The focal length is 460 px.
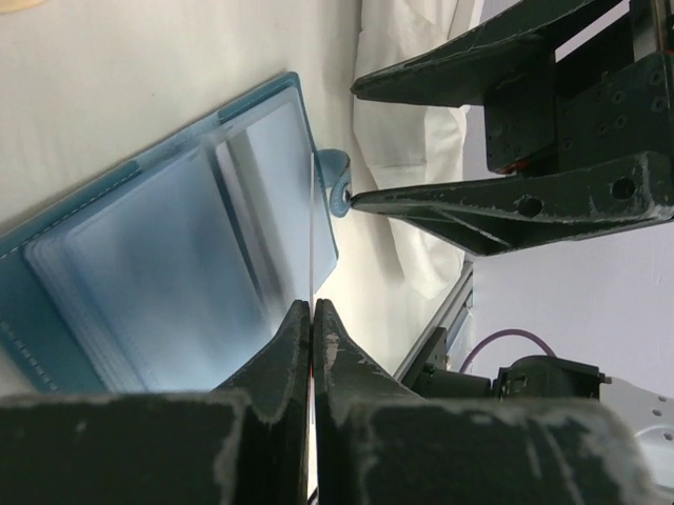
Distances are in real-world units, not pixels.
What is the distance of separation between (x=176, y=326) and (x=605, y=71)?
20.3 centimetres

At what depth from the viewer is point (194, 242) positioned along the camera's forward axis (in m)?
0.146

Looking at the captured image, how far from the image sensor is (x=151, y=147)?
14.1 centimetres

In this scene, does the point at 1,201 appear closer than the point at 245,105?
Yes

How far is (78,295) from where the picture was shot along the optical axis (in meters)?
0.113

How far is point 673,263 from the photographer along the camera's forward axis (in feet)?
1.882

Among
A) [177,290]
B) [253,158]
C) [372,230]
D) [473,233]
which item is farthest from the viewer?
[372,230]

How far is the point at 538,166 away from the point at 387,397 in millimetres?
183

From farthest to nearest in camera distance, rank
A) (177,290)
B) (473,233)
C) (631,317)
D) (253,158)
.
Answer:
(631,317) > (473,233) > (253,158) > (177,290)

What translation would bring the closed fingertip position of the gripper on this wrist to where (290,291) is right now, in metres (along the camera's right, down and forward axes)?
(-0.013, -0.001, 0.055)

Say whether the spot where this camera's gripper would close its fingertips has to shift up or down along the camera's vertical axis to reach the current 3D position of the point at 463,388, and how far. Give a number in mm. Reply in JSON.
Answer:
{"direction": "down", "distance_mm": 101}

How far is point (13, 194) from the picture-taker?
0.104 metres

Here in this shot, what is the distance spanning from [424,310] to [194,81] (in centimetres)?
35.0

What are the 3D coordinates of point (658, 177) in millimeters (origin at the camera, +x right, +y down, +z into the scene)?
(107, -25, 154)

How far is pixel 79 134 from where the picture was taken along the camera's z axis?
4.68 inches

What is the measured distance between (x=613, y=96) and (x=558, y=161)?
1.46 inches

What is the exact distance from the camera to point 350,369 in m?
0.088

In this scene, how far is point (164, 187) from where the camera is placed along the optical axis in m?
0.134

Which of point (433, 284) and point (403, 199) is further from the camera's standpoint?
point (433, 284)

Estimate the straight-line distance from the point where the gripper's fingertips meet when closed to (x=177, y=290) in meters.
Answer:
0.043

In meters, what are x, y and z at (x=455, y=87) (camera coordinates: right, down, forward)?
(0.058, -0.082, 0.227)

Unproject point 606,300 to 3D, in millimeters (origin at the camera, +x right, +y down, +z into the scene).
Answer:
(360, 64, 620)

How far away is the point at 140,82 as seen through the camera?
0.446ft

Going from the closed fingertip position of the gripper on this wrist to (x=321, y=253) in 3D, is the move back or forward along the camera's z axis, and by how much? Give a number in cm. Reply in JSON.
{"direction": "forward", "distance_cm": 7.9}

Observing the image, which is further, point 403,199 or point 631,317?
point 631,317

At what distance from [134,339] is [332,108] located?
17.0 cm

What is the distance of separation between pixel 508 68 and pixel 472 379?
0.286 m
